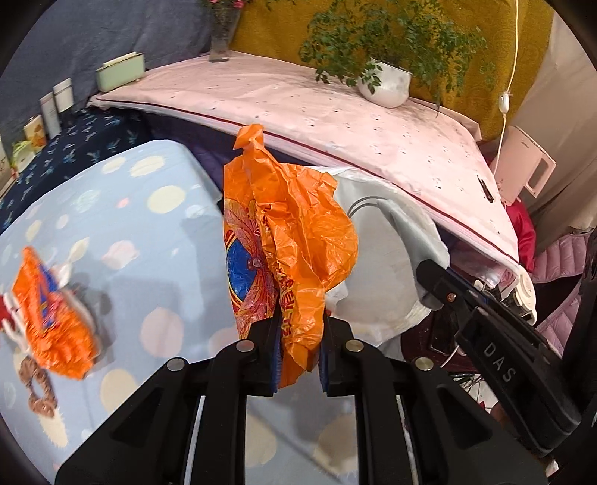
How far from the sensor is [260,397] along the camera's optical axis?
0.507 ft

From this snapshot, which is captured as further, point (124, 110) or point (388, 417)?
point (124, 110)

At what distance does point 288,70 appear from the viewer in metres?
0.69

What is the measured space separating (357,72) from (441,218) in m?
0.50

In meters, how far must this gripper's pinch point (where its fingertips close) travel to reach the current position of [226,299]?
0.10

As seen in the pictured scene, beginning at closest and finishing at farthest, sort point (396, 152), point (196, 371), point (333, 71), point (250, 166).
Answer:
point (196, 371) < point (250, 166) < point (396, 152) < point (333, 71)

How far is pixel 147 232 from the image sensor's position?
0.23 metres

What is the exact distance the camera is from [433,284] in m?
0.13

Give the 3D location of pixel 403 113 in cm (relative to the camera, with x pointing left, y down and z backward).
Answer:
(-32.0, -39.3, -57.2)

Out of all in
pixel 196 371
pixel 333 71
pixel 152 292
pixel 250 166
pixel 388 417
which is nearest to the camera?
pixel 388 417

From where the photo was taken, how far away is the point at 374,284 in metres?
0.37

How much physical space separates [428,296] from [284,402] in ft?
0.46

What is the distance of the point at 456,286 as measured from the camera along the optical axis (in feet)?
0.37

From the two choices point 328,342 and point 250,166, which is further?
point 250,166

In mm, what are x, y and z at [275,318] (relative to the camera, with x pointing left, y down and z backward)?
(10, 33, -94)

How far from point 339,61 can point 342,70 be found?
0.03m

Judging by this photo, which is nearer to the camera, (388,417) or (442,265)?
(388,417)

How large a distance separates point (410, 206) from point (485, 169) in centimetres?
42.6

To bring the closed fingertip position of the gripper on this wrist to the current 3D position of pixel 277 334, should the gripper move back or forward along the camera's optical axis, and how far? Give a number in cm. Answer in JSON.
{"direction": "back", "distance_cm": 4.5}

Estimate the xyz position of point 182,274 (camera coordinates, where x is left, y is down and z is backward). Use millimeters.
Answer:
(117, 33, -207)

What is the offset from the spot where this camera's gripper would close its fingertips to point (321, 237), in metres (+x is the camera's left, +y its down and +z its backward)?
(-0.012, -0.037, 0.006)

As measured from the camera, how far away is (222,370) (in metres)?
0.06

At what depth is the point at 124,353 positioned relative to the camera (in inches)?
5.78

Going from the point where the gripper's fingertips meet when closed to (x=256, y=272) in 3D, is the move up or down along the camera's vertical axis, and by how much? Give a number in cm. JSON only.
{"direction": "up", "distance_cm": 1.9}

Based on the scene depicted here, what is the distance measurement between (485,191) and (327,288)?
0.52m

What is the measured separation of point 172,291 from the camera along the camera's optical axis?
0.639 ft

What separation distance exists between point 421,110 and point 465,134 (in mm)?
188
